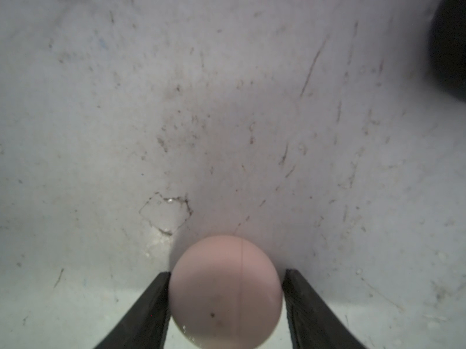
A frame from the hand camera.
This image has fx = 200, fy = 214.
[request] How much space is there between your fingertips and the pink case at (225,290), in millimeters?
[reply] The straight-line distance between the gripper tips and the pink case at (225,290) is 21 mm.
